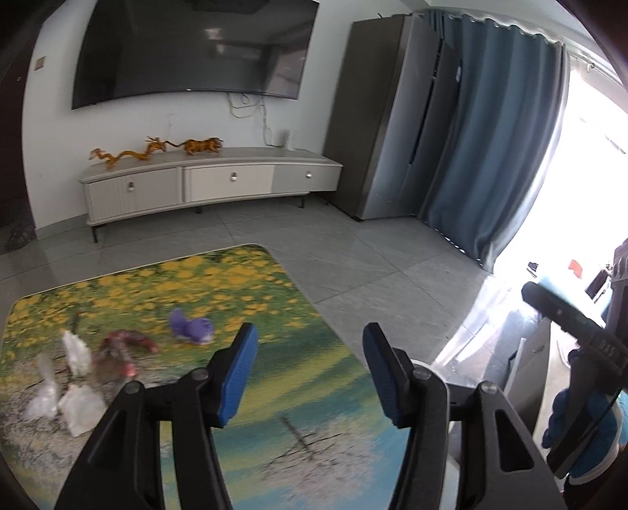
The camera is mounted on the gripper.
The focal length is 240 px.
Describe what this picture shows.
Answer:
A gripper reaches over a table with a colourful landscape-print cover and some crumpled items on it, in a tiled living room with a wall-mounted TV, a low cabinet, a tall grey fridge and a blue curtain.
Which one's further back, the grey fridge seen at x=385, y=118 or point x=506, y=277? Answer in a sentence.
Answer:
Of the grey fridge seen at x=385, y=118 and point x=506, y=277, the one farther from the camera is point x=506, y=277.
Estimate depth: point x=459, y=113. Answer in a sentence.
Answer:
From the look of it, point x=459, y=113 is 4.9 feet from the camera.
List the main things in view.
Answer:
In view are a television, a low cabinet with amber-coloured figurines, a grey fridge, a blue curtain, a table with a printed cover, crumpled white, reddish and purple items, black grippers and a gloved hand.
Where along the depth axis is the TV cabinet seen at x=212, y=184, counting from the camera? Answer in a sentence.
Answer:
The TV cabinet seen at x=212, y=184 lies at roughly 4.2 feet from the camera.
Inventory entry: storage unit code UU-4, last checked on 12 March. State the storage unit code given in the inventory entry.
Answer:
UU-4
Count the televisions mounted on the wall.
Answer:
There is one television on the wall.
